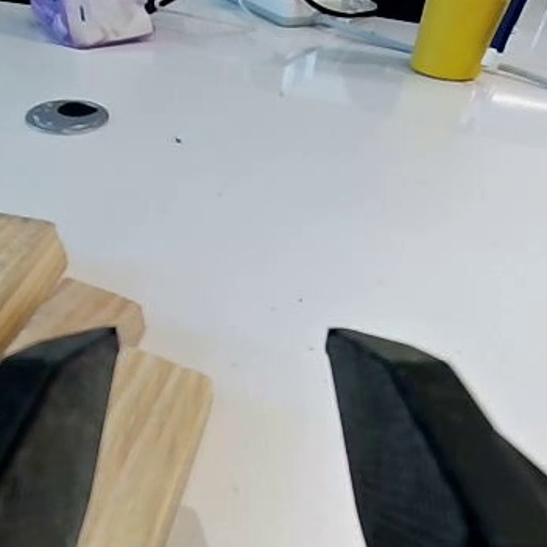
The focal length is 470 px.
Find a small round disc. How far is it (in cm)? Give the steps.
Position in the image: (58, 117)
Edges: (25, 116), (108, 116)
Span in pixels = 108 - 25 = 83 px
Actual span ≈ 5.9 cm
Depth = focal length · actual span / span in pixels = 470 · 5.9 / 83 = 33.4 cm
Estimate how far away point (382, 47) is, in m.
0.538
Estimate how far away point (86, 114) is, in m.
0.351
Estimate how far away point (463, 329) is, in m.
0.210
